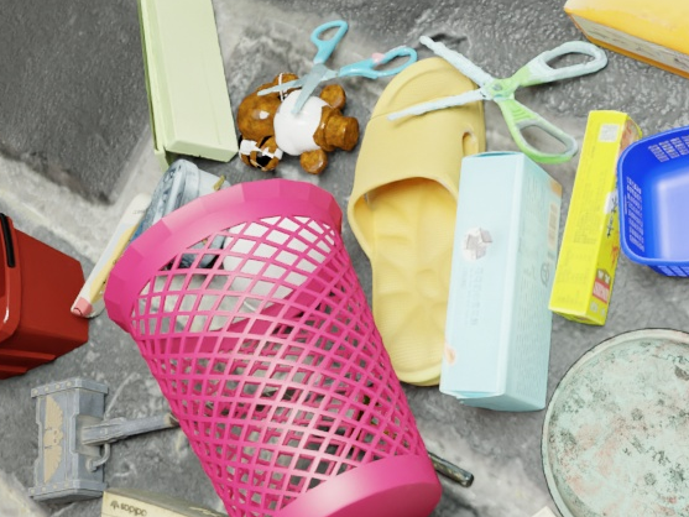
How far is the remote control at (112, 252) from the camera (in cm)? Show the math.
Edge pixels: (147, 193), (80, 317)
Physical size parallel to the image plane ~ 12.5 cm
Size in the image = sqrt((147 - 80)**2 + (317 - 193)**2) = 141 px
Focal length ~ 1140 px
Distance from the camera = focal length * physical size / size in the image = 1140 * 12.5 / 141 = 101.1 cm
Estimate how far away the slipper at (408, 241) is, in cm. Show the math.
Edge pixels: (457, 72), (397, 378)
Physical size parallel to the image plane ~ 23.5 cm
Size in the image = sqrt((457 - 397)**2 + (378 - 72)**2) = 312 px
Distance from the camera = focal length * physical size / size in the image = 1140 * 23.5 / 312 = 85.9 cm
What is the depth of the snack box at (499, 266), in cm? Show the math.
Edge pixels: (515, 152), (491, 410)
Physical size parallel to the image plane ~ 18.3 cm
Size in the image = sqrt((515 - 491)**2 + (410 - 152)**2) = 259 px
Distance from the camera = focal length * physical size / size in the image = 1140 * 18.3 / 259 = 80.5 cm
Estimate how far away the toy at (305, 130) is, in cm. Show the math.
Edge pixels: (236, 123), (359, 124)
Physical size parallel to the image plane ~ 10.3 cm
Size in the image = sqrt((359 - 236)**2 + (124 - 123)**2) = 123 px
Distance from the camera = focal length * physical size / size in the image = 1140 * 10.3 / 123 = 95.5 cm
